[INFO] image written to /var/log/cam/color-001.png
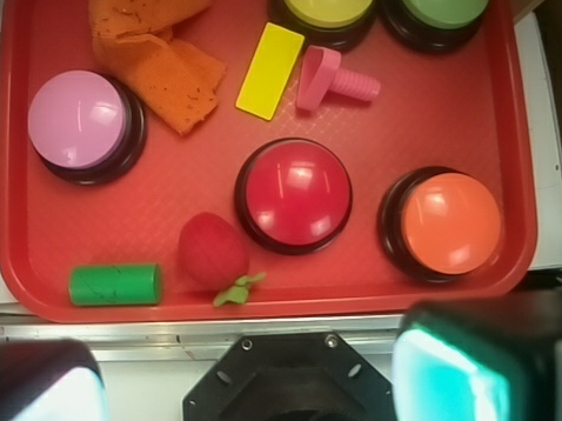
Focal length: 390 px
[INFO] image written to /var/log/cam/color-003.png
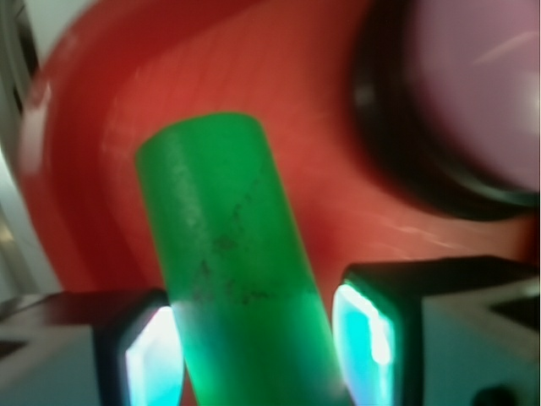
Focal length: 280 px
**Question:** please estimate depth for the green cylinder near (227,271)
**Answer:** 2.6 inches

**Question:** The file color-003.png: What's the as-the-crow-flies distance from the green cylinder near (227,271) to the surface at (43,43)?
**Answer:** 4.1 inches

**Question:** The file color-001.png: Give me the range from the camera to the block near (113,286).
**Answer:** 10.3 inches

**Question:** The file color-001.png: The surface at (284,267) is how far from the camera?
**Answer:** 11.6 inches

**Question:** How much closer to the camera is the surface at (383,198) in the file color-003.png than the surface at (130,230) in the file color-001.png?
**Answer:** 7.7 inches

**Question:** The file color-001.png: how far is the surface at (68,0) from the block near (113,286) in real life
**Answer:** 9.3 inches

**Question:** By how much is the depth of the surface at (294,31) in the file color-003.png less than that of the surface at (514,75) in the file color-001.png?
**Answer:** 9.0 inches

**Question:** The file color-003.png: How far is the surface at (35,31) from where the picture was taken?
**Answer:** 3.6 inches

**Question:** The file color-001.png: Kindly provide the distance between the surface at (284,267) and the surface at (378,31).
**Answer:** 8.1 inches

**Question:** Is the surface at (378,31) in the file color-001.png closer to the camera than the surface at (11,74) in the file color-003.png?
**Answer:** no

